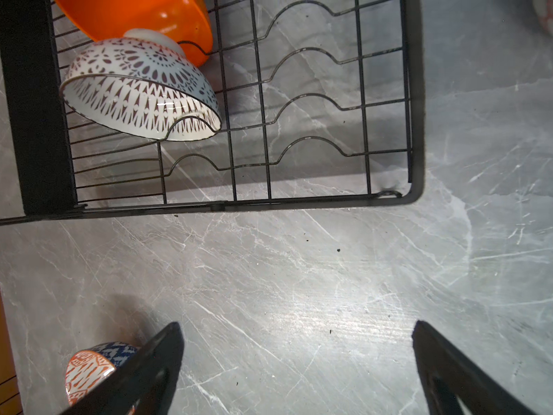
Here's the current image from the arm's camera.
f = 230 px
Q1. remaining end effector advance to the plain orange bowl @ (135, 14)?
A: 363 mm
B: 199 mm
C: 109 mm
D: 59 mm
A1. B

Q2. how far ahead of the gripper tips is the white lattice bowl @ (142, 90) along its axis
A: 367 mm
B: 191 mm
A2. B

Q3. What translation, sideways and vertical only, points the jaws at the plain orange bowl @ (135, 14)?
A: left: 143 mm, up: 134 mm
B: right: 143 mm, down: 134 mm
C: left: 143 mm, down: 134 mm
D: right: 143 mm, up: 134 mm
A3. A

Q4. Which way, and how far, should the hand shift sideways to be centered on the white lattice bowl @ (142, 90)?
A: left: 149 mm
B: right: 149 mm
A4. A

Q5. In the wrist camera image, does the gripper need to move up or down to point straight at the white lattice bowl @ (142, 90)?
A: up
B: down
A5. A

